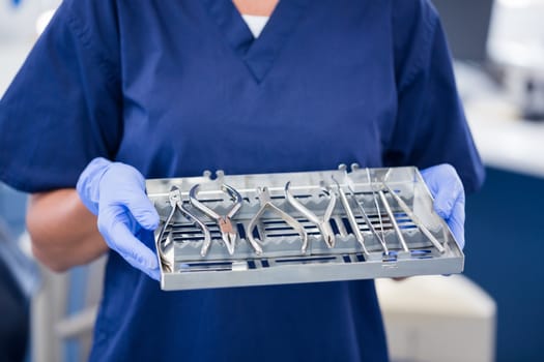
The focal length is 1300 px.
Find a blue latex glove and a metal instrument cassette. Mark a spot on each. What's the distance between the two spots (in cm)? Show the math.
Blue latex glove: pixel (121, 211), depth ≈ 128.6 cm
Metal instrument cassette: pixel (298, 227), depth ≈ 129.0 cm
Offset in the image plane ≈ 17.6 cm
Depth offset = 129.0 − 128.6 = 0.4 cm
Straight-line distance = √(offset in the image plane² + depth offset²) = √(17.6² + 0.4²) = 17.6 cm
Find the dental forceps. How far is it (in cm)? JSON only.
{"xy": [170, 239], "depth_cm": 128.5}
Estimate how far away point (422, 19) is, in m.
1.450
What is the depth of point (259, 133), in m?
1.371
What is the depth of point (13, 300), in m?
1.761
